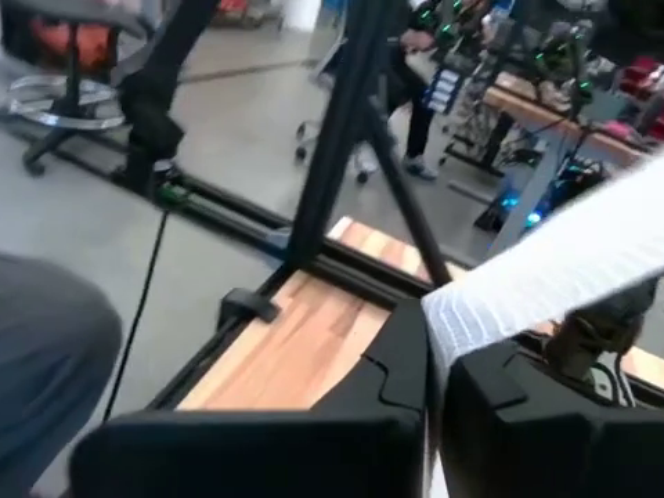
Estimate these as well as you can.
Identify the one closer to the camera: the spot at (277, 316) or the spot at (4, 36). spot at (277, 316)
Is the spot at (257, 43) farther from the camera than the spot at (457, 314), or is it the other way around? spot at (257, 43)
From this vantage point, how far off is the spot at (201, 219)? Give it in cm. 61.0
Who's farther from the camera here, the spot at (284, 264) or the spot at (545, 100)? spot at (545, 100)
